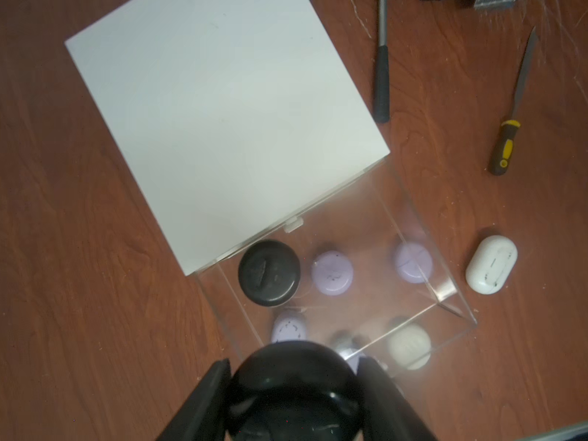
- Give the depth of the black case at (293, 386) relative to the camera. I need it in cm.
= 7.0
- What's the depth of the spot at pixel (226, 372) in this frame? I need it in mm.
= 79
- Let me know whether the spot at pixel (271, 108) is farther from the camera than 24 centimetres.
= no
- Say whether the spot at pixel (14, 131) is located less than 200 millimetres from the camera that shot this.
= no
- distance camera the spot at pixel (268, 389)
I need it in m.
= 0.070
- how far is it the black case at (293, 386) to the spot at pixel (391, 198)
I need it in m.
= 0.278
